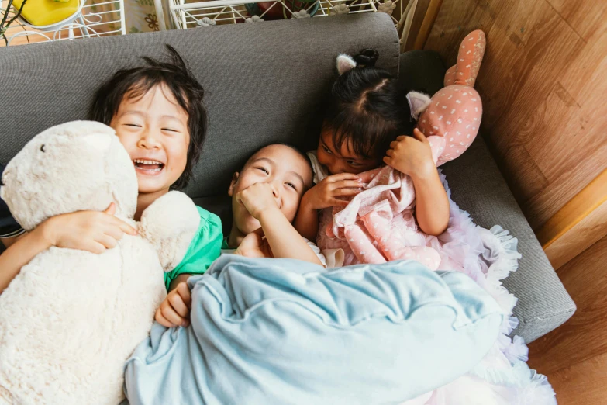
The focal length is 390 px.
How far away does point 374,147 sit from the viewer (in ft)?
3.31

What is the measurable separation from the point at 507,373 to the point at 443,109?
60cm

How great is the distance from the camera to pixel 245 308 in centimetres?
61

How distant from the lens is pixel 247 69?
1.02 meters

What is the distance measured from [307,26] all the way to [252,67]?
0.19m

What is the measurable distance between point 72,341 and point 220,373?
0.76 ft

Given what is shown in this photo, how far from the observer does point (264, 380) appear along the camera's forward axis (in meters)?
0.58

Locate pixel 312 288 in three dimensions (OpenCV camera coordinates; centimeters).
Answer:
(1, 13, 61)

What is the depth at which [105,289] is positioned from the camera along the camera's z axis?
2.08ft

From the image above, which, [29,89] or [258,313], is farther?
[29,89]

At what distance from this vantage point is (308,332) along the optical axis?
0.57 metres

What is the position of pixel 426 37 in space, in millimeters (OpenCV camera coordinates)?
(434, -580, 1369)

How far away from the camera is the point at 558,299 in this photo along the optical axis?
0.81 meters

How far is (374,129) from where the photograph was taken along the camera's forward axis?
3.25 ft

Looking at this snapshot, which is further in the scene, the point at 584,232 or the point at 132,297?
the point at 584,232

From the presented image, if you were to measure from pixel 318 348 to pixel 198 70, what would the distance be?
769 mm

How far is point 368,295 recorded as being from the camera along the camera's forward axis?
607 millimetres

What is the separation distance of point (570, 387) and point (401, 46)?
1.25 metres

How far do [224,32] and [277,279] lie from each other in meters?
0.72

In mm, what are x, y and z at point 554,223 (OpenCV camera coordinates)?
(600, 51, 929)

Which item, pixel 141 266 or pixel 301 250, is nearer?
pixel 141 266

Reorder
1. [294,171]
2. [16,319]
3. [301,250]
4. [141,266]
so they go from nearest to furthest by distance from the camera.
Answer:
1. [16,319]
2. [141,266]
3. [301,250]
4. [294,171]

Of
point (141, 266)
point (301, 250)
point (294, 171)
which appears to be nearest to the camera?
point (141, 266)
